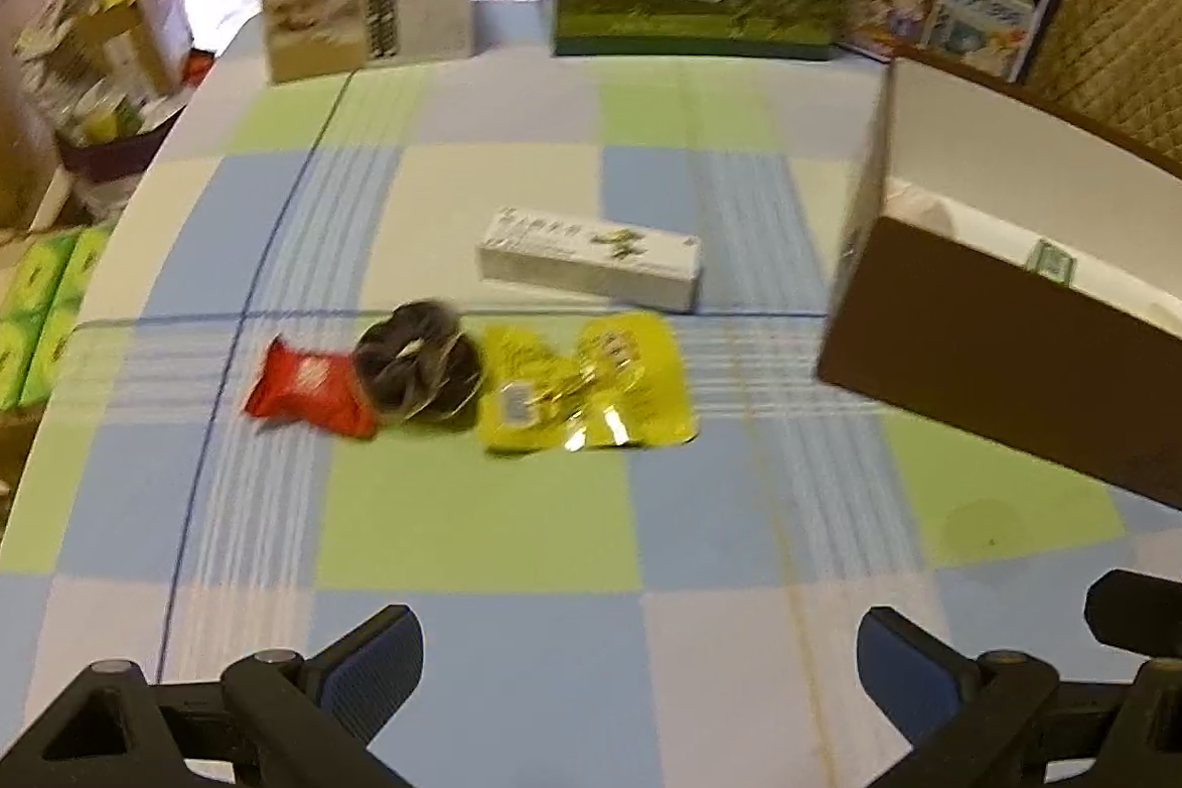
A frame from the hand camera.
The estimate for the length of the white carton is 12.8 cm.
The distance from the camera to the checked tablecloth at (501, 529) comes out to 34.3 cm.
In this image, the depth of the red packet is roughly 34.9 cm.
